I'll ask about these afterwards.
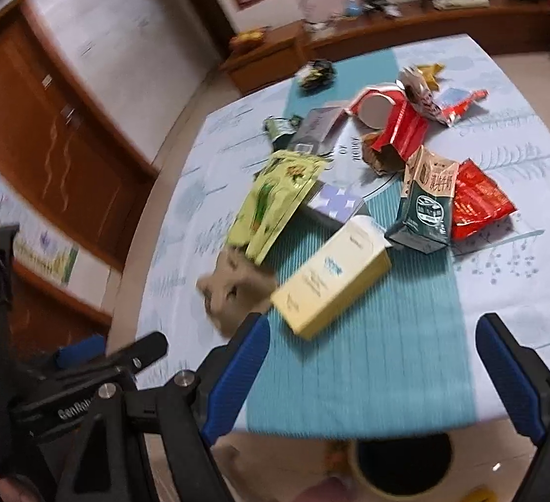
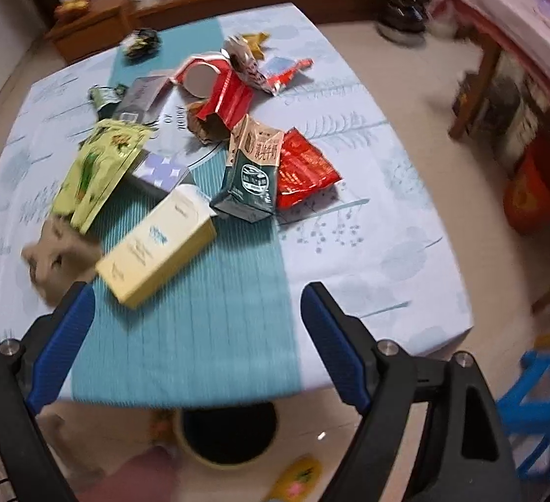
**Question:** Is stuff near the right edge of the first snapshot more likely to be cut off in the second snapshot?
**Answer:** no

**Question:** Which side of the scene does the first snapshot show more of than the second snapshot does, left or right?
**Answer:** left

